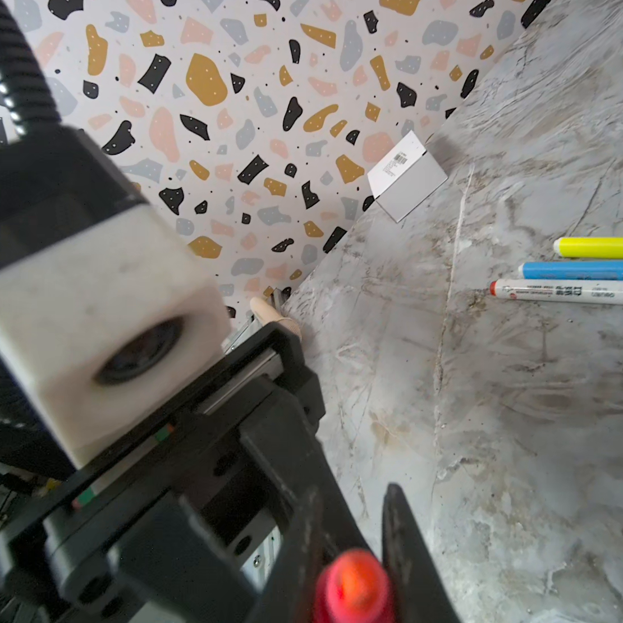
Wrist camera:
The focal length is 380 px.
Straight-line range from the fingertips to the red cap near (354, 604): 3.4 cm.
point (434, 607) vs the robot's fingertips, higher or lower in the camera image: Lower.
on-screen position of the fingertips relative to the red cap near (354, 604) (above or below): Above.
